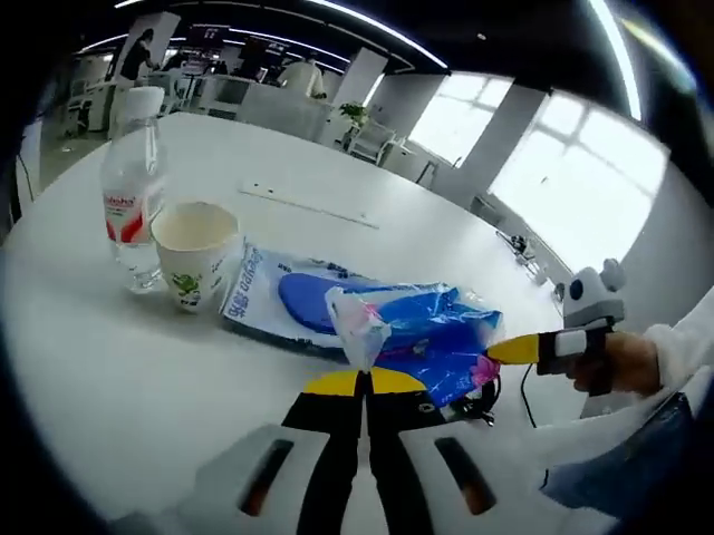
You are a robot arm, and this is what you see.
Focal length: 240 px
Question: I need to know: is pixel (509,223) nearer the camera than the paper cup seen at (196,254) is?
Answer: No.

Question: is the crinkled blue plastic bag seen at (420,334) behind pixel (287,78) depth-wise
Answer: No.

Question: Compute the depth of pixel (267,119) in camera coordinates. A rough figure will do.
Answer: 89 cm.

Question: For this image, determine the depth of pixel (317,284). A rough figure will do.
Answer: 26 cm.

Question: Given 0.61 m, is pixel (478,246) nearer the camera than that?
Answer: No.

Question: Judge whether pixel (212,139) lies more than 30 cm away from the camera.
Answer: Yes.

